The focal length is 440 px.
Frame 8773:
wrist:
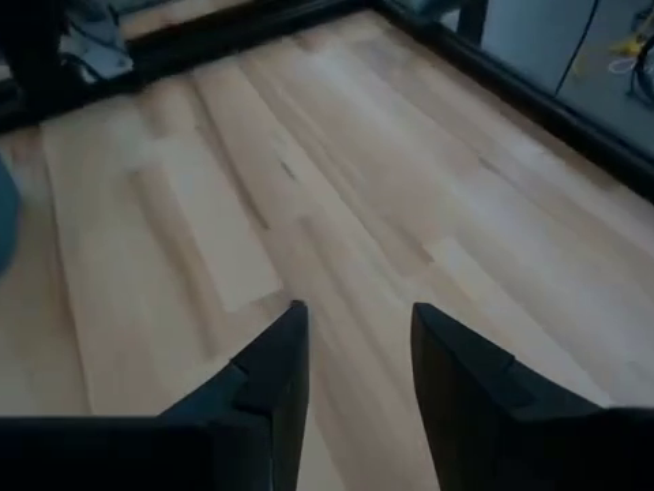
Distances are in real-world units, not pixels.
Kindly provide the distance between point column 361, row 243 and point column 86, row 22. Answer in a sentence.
They're about 0.404 m apart.

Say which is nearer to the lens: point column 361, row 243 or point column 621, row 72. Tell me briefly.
Point column 361, row 243, I think.

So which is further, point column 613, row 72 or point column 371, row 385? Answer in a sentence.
I'd go with point column 613, row 72.

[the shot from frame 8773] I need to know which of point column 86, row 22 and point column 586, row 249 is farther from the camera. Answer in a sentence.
Point column 86, row 22 is more distant.

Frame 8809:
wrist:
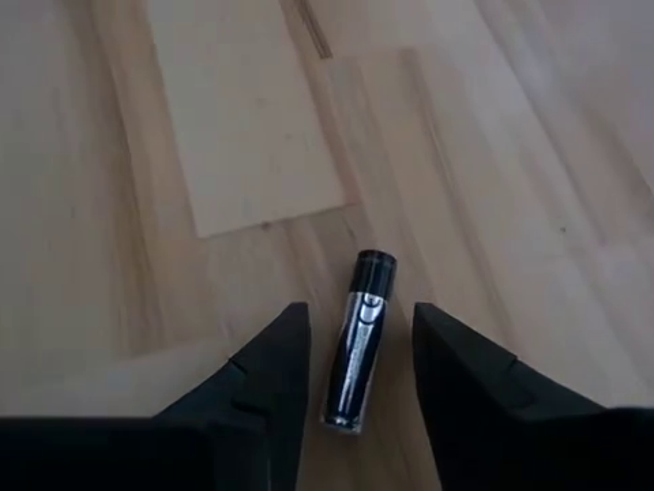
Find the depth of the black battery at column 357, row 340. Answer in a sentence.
The black battery at column 357, row 340 sits about 0.105 m away.

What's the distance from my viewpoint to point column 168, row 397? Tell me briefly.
Around 0.099 m.

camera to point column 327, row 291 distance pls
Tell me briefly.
Estimated at 0.114 m.

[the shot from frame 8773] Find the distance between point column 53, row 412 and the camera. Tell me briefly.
Maybe 0.248 m.

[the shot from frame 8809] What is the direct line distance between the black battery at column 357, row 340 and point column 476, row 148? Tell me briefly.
0.071 m

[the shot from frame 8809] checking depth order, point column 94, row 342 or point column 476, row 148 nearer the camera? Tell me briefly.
Point column 94, row 342, I think.

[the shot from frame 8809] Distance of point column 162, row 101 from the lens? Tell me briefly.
0.126 m from the camera.

